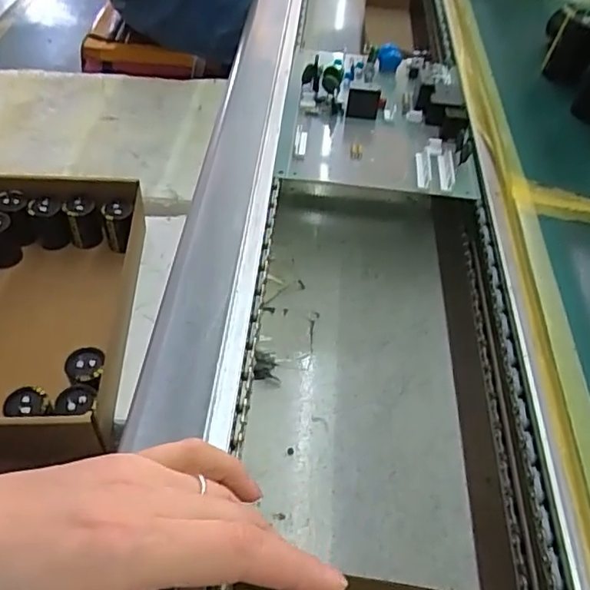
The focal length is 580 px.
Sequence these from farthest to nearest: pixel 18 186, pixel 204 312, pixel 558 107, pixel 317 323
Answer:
pixel 18 186
pixel 558 107
pixel 317 323
pixel 204 312

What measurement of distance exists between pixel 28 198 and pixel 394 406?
0.47 m

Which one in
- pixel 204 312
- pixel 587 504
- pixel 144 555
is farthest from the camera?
pixel 204 312

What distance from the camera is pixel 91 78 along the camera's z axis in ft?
2.95

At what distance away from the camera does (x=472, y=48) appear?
1.720ft

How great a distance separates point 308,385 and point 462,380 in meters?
0.11

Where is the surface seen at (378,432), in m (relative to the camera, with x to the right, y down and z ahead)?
(0.057, 0.093, 0.395)

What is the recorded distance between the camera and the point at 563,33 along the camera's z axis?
0.50 m

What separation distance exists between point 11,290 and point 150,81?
1.537ft

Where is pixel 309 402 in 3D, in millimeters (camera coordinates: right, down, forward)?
(10, 75, 407)

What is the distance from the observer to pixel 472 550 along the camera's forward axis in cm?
34.9

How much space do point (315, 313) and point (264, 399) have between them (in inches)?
3.44

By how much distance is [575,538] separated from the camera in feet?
0.81

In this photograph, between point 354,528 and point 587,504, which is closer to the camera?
point 587,504

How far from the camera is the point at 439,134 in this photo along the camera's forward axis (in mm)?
446

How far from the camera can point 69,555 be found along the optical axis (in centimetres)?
17.3

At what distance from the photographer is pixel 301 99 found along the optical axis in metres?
0.47

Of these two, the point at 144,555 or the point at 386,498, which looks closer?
the point at 144,555

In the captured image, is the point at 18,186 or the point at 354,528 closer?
the point at 354,528

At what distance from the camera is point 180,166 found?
779 millimetres

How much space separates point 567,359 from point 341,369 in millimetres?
170

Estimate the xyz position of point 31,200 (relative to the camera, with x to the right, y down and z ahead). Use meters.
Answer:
(-0.289, -0.104, 0.639)

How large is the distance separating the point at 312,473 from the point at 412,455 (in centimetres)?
6.9
